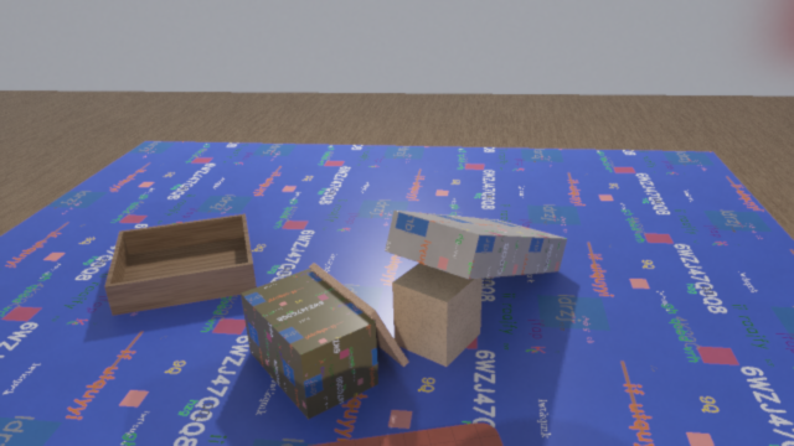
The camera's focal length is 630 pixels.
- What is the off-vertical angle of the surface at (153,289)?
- 0 deg.
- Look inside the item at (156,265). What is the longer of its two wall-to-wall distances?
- 5in.
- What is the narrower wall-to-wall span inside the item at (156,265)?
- 5in.
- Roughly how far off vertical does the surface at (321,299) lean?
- 90 deg.
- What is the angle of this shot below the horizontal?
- 26 deg.
